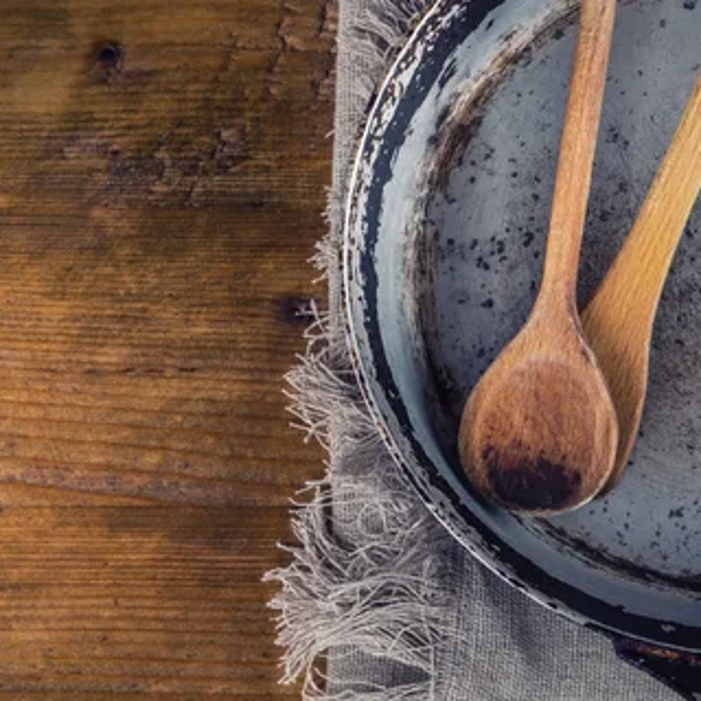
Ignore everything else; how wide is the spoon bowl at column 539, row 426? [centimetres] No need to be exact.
Looks like 6 cm.

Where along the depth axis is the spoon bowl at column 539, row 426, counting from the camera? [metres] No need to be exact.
I'd say 0.66 m.

